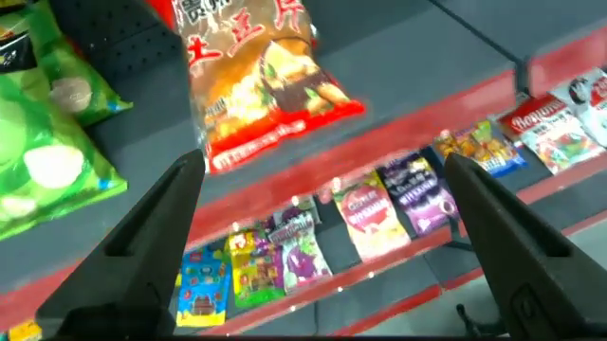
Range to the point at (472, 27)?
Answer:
Around 36.6cm
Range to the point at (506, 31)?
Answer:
Around 34.7cm
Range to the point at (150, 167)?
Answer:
Around 37.5cm
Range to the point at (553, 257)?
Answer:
Around 8.0cm
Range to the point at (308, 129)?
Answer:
Around 33.1cm
